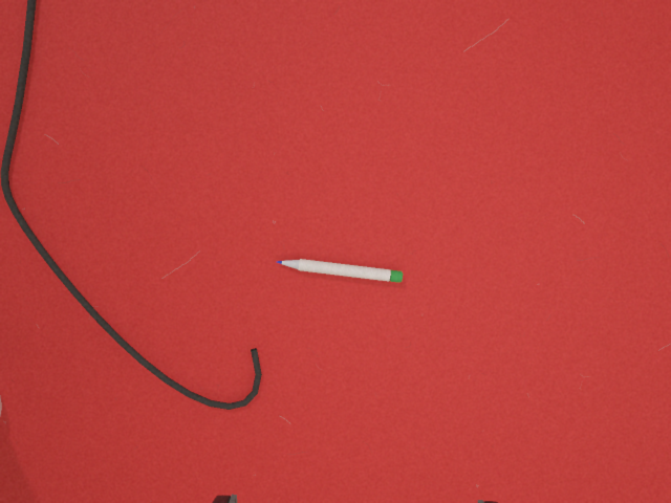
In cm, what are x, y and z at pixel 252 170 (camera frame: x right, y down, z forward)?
(-6.2, -6.1, 39.5)

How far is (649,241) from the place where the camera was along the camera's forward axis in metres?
0.405

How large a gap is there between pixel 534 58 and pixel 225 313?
299mm

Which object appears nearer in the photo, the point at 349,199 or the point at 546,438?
the point at 349,199

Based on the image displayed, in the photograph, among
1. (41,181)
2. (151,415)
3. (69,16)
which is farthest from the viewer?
(151,415)

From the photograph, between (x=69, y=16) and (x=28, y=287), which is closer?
(x=69, y=16)

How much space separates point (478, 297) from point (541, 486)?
0.180m

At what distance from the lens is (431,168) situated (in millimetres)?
394

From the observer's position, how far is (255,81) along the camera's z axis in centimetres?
38.1

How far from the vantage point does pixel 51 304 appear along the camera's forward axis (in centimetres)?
41.7

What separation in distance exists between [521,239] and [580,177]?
0.062m

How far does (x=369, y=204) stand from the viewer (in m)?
0.400

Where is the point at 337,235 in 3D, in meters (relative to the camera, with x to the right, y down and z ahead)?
(0.001, -0.012, 0.405)

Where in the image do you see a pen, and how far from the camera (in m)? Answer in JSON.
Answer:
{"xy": [344, 269], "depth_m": 0.401}

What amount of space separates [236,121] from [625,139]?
28.7 cm

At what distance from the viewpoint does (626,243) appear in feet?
1.331

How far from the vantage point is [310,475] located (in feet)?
1.469

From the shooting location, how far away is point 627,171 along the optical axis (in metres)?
0.394
